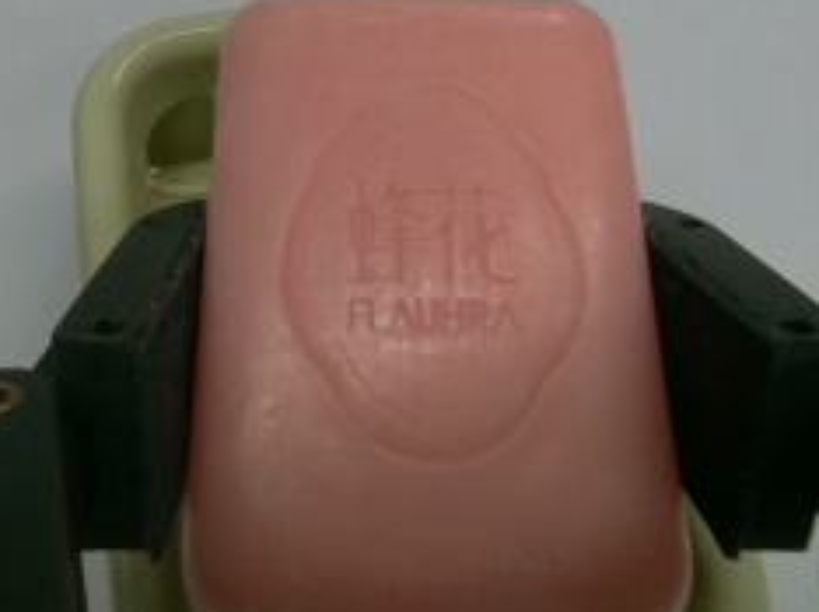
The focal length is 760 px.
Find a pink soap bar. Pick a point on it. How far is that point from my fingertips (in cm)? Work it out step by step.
Where the fingertips would meet: pixel (397, 264), depth: about 11.4 cm
Pink soap bar: pixel (432, 473), depth: about 7.4 cm
Ahead = object depth - fingertip depth = 7.4 - 11.4 = -4.0 cm
Right of the fingertips: about 0.0 cm
Down from the fingertips: about 1.8 cm
Total distance = sqrt(ahead^2 + right^2 + down^2) = sqrt((-4.0)^2 + 0.0^2 + 1.8^2) = 4.4 cm
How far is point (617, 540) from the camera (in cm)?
7.3
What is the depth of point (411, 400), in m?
0.076
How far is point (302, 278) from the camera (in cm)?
8.1
